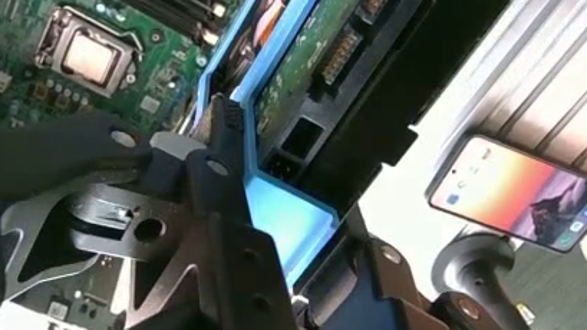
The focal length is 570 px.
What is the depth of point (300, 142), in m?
0.125
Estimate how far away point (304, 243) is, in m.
0.131
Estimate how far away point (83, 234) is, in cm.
10.5
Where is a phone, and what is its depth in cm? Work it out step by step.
Position in the image: (541, 201)
Edge pixels: (508, 234), (536, 158)
Size in the image = √((536 − 508)² + (234 − 158)²) = 81 px
Real size ≈ 7.6 cm
Depth = focal length × real size ÷ size in the image = 570 × 7.6 ÷ 81 = 53.5 cm
